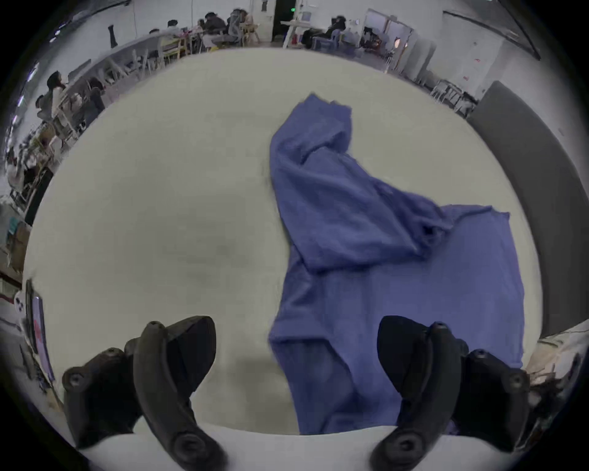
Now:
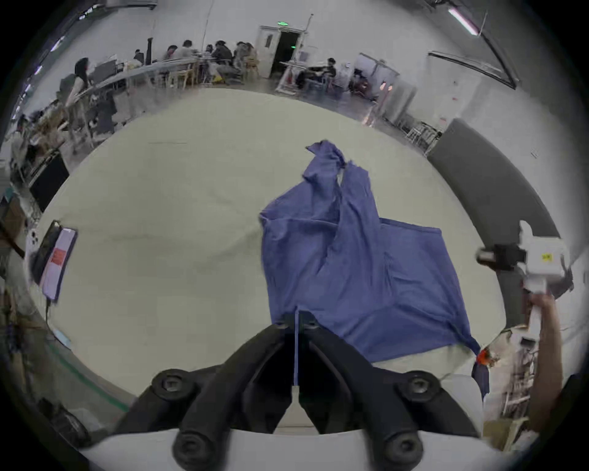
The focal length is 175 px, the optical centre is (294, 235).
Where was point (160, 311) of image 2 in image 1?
out of view
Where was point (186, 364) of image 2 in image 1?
out of view
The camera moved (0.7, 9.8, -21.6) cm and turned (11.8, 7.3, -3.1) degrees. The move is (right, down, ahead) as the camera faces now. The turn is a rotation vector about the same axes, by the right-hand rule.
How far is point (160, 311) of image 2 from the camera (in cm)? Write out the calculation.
In image 1: out of view, so can't triangulate
Depth ≈ 18.1 cm
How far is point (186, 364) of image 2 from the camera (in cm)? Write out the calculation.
In image 1: out of view, so can't triangulate
Depth ≈ 15.5 cm
